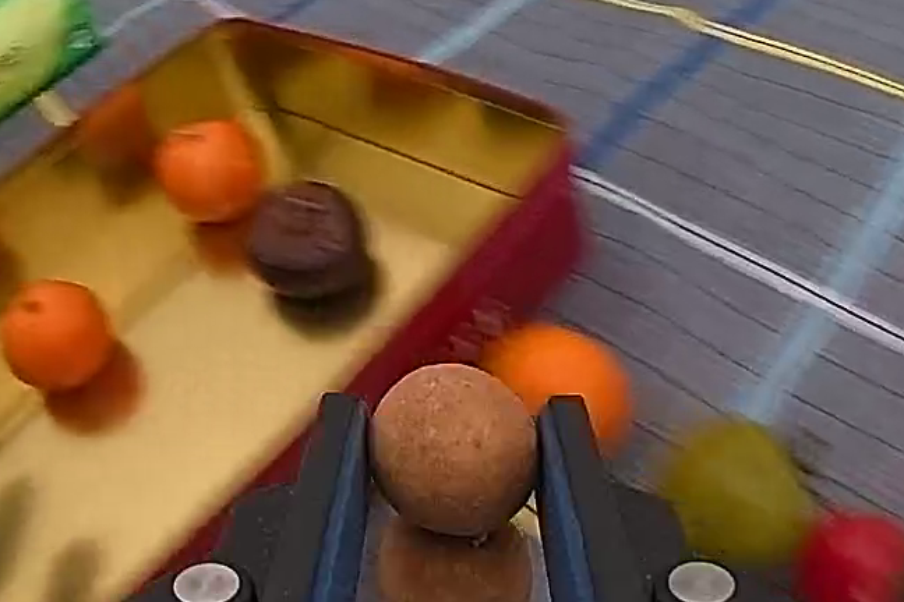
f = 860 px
How wide does the small brown fruit at pixel (452, 435) measure?
A. 2 centimetres
B. 4 centimetres
A.
Give me the range from the camera to the gold tray.
A. 24 centimetres
B. 13 centimetres
A.
Compare the depth of the orange at pixel (537, 360) and the green tissue pack. Which is farther?
A. the orange
B. the green tissue pack
B.
Does the small brown fruit at pixel (452, 435) or the green fruit at pixel (731, 478) sit farther from the camera?
A. the green fruit
B. the small brown fruit
A.
